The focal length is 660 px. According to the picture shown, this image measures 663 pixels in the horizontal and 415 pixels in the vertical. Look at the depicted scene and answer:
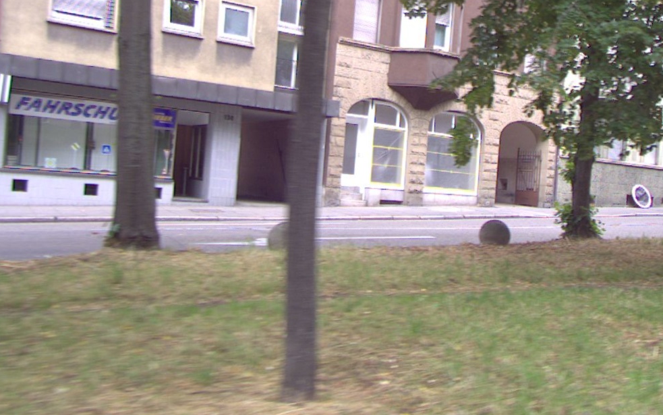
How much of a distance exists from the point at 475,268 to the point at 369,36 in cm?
1465

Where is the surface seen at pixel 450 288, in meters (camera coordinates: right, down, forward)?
(1.14, 0.74, 6.33)

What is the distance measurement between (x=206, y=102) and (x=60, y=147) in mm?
3891

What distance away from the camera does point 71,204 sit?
15.8 m

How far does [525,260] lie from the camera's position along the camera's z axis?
25.6 feet

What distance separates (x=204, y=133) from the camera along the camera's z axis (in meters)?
18.7

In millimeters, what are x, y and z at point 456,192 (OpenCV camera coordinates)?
(4362, -503, 22889)

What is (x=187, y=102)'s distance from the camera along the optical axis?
59.0 ft

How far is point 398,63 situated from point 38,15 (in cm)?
1028

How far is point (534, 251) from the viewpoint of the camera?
8747 millimetres

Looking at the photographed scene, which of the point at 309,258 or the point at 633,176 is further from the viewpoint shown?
the point at 633,176

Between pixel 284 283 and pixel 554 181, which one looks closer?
pixel 284 283

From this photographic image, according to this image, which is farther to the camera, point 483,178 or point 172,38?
point 483,178

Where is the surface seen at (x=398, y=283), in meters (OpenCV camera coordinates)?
(0.66, 0.71, 6.51)

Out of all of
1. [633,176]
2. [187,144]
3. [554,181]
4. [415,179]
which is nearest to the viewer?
[187,144]

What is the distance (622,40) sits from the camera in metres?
7.36

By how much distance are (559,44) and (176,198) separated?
12994 millimetres

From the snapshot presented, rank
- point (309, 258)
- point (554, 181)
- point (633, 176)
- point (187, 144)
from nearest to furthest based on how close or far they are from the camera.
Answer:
point (309, 258)
point (187, 144)
point (554, 181)
point (633, 176)

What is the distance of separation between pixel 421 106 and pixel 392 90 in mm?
1245

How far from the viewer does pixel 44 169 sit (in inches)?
648

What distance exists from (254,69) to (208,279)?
44.6ft

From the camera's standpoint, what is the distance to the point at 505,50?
26.5 ft

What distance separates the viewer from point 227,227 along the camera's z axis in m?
12.1
